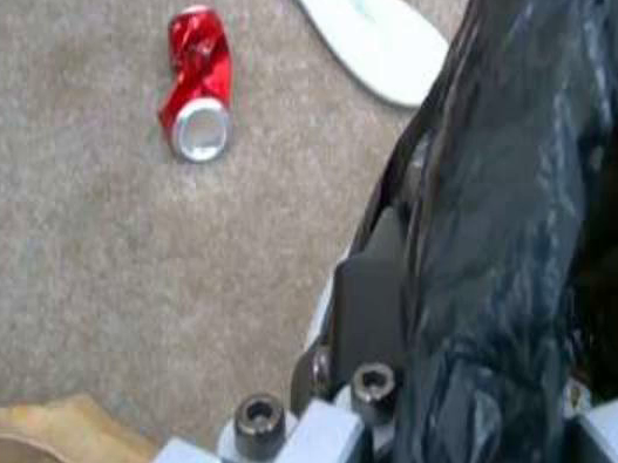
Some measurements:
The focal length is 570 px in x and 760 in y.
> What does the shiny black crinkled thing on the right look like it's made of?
Thin plastic
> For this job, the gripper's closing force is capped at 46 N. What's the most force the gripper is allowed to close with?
46 N
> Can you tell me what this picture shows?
A close-up view past gripper hardware and shiny black plastic shows a crushed red can, a white rounded object and a tan item on a beige carpet.
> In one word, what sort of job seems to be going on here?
Cleanup
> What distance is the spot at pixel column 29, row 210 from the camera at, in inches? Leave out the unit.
20.4
